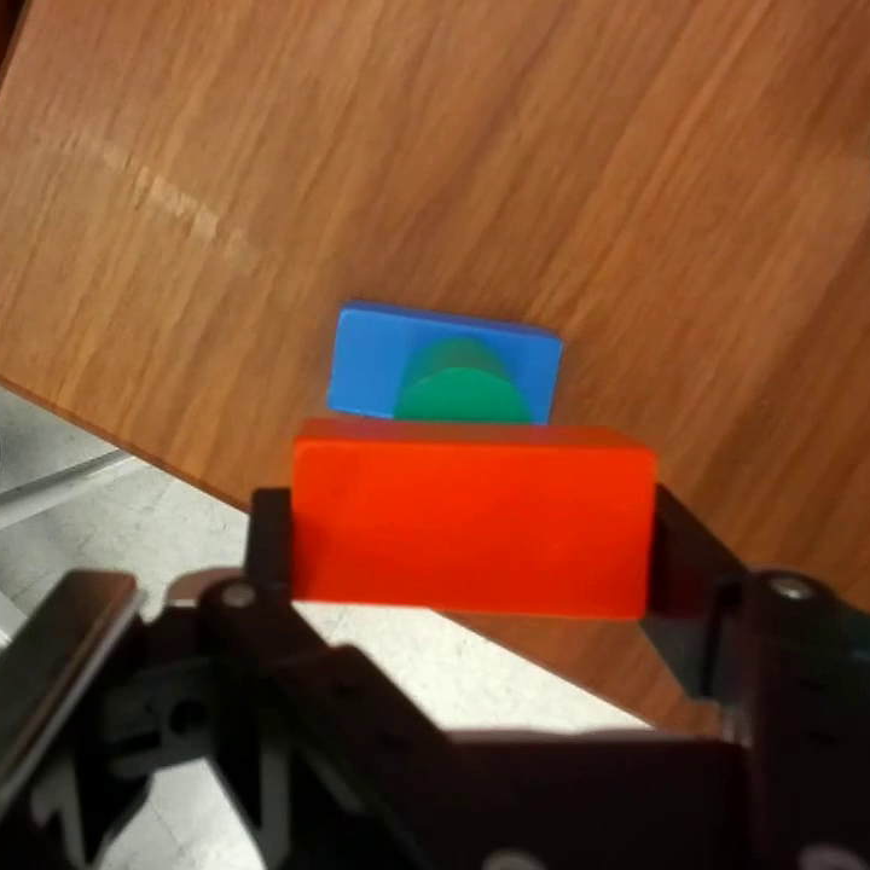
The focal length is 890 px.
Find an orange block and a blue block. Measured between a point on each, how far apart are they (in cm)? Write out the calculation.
Orange block: at (480, 517), depth ~ 14.7 cm
Blue block: at (383, 330), depth ~ 23.1 cm
Difference across the image ~ 4.2 cm
Depth difference = 23.1 - 14.7 = 8.4 cm
Total distance = sqrt(difference across the image**2 + depth difference**2) = sqrt(4.2**2 + 8.4**2) = 9.4 cm
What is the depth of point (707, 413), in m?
0.25
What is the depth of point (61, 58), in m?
0.26
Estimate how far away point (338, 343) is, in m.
0.23
